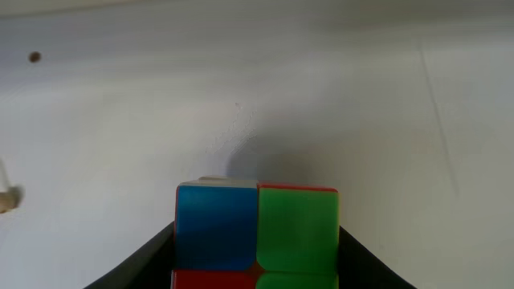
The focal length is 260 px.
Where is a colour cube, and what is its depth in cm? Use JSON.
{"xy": [258, 227], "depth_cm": 8.7}
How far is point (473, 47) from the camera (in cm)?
18.5
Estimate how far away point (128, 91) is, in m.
0.187
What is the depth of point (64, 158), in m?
0.176
